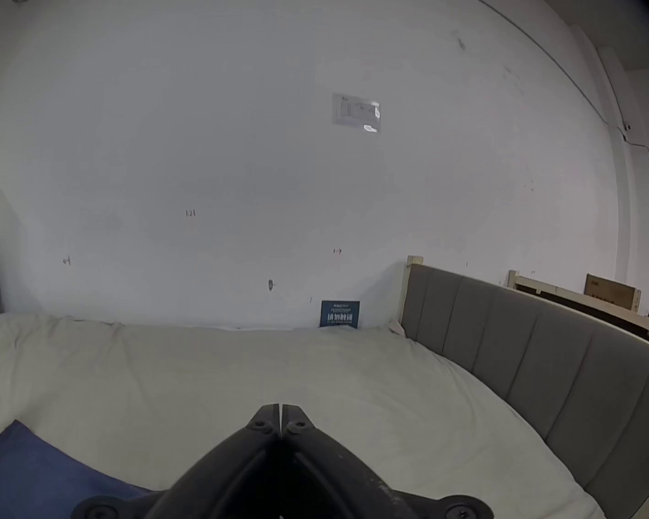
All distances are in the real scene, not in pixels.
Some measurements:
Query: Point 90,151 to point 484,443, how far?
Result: 166.5 centimetres
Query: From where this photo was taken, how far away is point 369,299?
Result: 116.6 centimetres
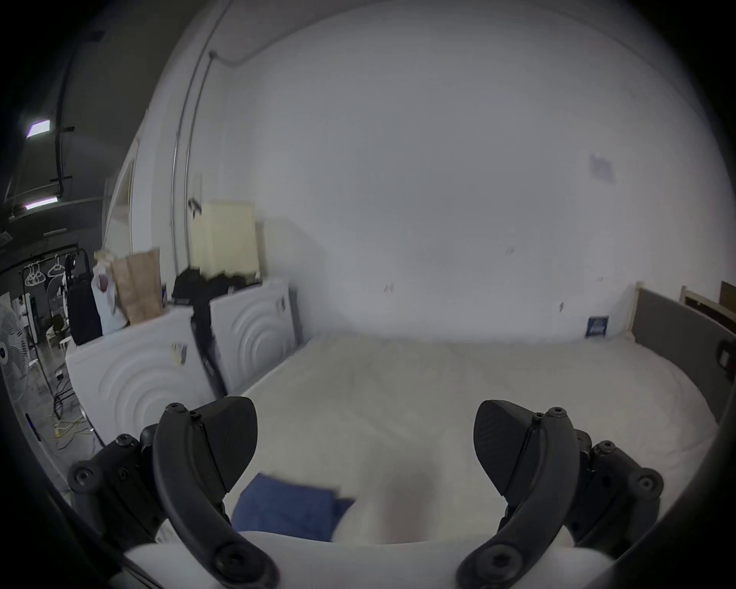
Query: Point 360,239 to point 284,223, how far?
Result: 55.7 centimetres
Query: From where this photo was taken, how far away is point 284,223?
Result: 133.1 centimetres
